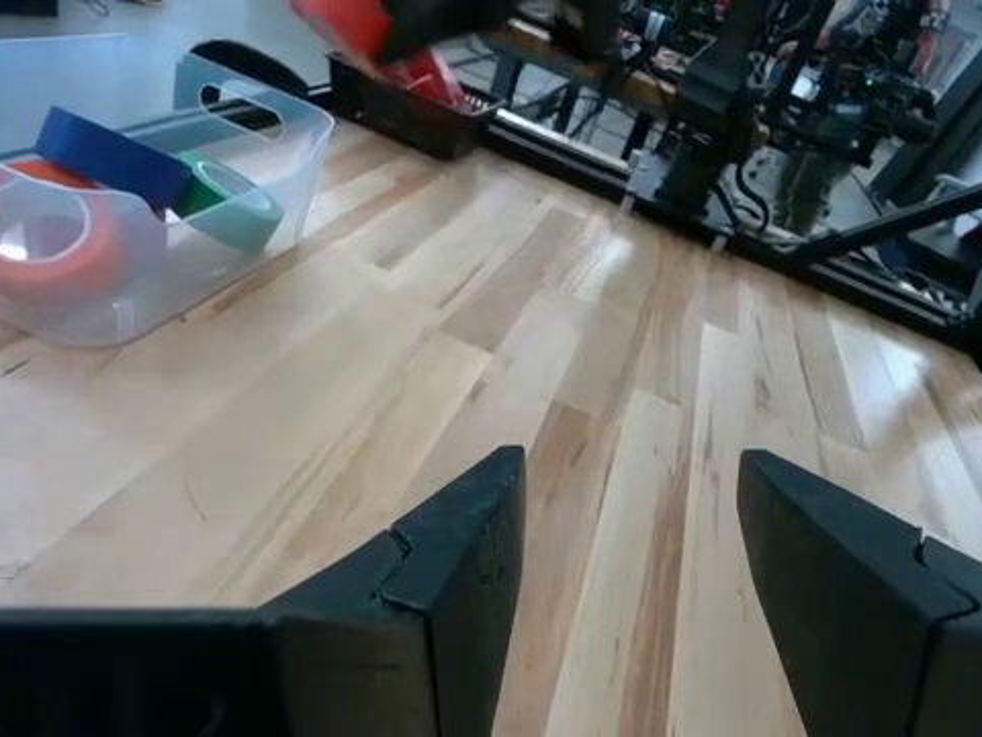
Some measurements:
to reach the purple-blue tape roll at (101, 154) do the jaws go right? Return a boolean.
False
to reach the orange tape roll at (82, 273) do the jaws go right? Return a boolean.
False
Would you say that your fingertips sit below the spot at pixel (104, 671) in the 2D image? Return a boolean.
False
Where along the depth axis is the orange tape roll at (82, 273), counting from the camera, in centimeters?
28.0
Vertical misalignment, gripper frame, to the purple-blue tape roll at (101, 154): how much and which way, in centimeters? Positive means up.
4.7
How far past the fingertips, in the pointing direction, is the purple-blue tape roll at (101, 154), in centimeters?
23.2
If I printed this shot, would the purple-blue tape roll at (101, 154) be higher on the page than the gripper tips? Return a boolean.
True
